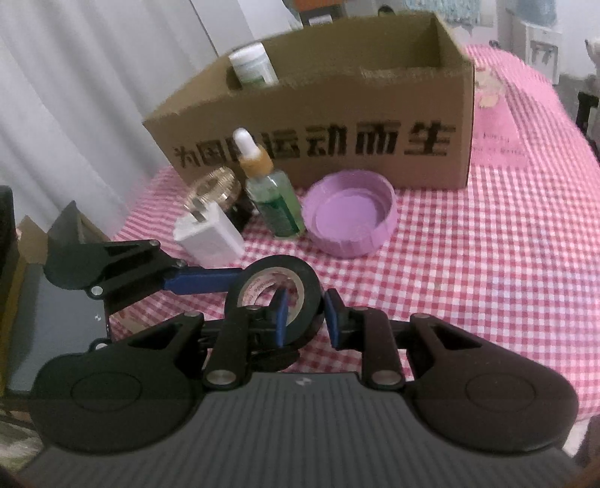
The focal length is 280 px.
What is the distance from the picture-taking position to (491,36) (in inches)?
38.55

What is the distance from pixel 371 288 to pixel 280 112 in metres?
0.14

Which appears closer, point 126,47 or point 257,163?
point 257,163

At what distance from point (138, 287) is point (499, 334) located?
0.21 meters

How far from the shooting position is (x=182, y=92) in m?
0.28

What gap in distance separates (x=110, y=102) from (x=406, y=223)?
3.905ft

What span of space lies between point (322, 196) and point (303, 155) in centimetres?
3.8

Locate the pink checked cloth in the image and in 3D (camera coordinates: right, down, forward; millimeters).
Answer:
[469,263], at (111, 21, 165)

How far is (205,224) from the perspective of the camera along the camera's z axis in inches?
7.88

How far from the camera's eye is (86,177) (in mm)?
817

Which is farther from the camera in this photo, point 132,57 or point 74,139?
point 132,57

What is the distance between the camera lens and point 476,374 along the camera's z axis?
0.05 meters

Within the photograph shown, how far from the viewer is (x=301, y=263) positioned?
0.16 metres

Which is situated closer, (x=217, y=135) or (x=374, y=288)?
(x=374, y=288)

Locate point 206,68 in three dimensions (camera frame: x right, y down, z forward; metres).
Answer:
(-0.129, -0.217, 0.308)

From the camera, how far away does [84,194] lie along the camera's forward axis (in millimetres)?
823

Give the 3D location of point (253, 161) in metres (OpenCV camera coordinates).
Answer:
(-0.034, -0.047, 0.178)

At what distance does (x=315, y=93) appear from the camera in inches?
6.73
